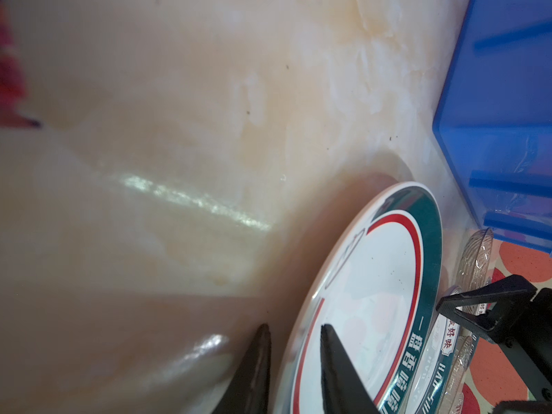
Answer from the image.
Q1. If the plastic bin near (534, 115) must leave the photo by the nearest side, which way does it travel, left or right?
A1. right

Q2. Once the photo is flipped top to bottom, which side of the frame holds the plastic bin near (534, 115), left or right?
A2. right

